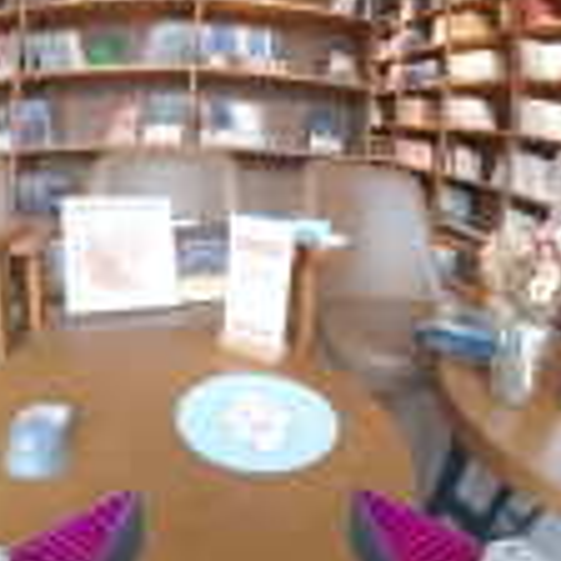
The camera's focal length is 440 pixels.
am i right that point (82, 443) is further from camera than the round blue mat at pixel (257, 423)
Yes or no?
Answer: no
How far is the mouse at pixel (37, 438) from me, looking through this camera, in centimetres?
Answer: 37.4 cm
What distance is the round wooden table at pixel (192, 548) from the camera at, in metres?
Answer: 0.324 m
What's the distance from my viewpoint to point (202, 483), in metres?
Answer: 0.406 m
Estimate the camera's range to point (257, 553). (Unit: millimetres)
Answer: 328 mm
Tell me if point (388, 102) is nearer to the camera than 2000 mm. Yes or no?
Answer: no
